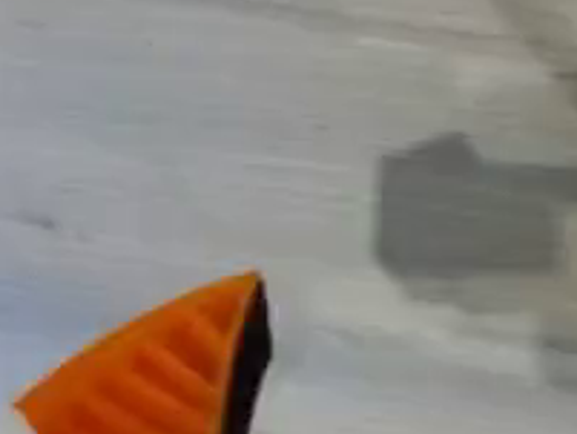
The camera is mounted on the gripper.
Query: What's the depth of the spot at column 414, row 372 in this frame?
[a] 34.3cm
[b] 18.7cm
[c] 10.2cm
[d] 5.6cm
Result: [a] 34.3cm
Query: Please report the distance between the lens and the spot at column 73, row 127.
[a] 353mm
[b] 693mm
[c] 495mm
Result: [a] 353mm
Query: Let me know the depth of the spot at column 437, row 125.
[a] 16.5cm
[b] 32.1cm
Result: [b] 32.1cm
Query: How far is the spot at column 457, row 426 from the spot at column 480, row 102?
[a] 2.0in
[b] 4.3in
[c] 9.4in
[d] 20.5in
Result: [b] 4.3in
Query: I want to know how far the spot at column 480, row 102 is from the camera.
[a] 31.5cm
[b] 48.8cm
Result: [a] 31.5cm
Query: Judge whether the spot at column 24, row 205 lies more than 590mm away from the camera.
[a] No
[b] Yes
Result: [a] No
